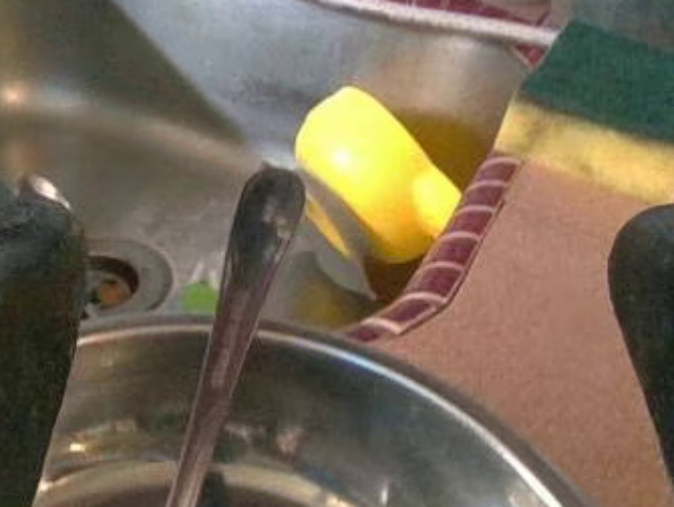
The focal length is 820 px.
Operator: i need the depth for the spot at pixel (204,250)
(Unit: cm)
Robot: 50.0 centimetres.
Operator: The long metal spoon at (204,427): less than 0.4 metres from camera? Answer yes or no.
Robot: Yes.
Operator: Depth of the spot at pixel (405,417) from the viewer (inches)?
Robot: 6.5 inches.
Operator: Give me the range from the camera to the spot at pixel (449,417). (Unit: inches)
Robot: 6.3 inches.
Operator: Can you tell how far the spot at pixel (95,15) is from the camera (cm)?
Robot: 54.4 centimetres.
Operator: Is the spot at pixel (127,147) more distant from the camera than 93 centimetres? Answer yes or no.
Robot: No.
